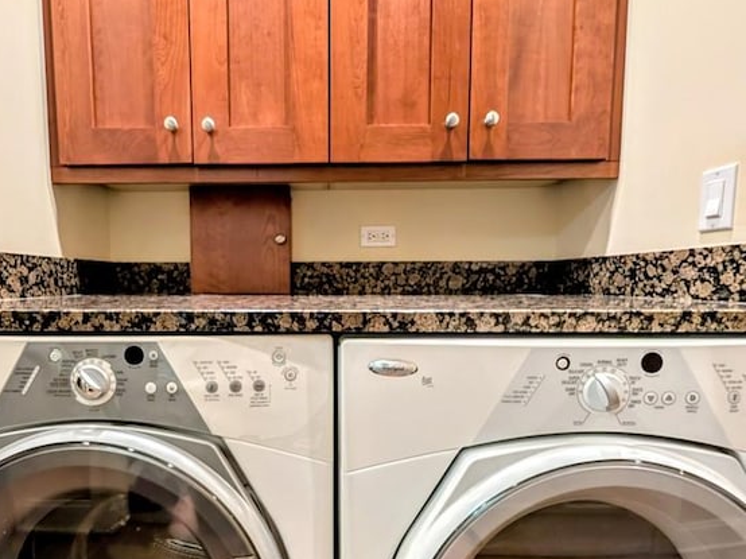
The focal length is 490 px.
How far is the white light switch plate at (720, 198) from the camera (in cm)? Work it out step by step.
Endpoints: (720, 166), (714, 232)
True span ≈ 12.9 cm
Span in pixels = √((720 - 714)² + (232 - 166)²) = 66 px
Depth = focal length · true span / span in pixels = 490 · 12.9 / 66 = 95.8 cm
